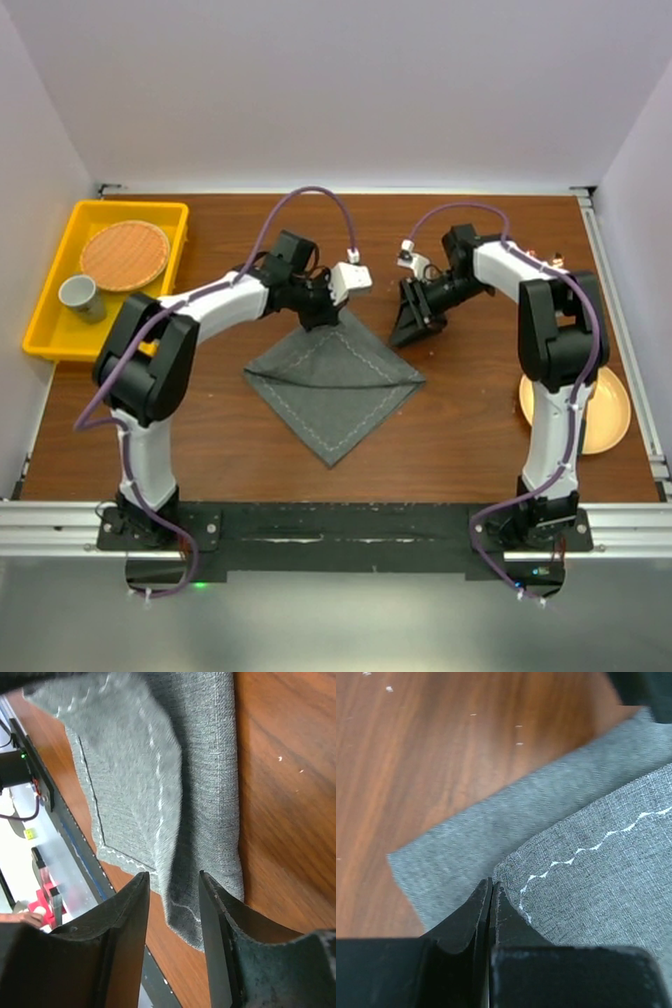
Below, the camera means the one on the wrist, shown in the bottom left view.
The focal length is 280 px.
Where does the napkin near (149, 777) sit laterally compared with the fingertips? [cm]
I'd say 1.8 centimeters left.
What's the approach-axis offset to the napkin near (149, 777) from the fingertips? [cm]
The napkin near (149, 777) is 8.3 centimeters ahead.
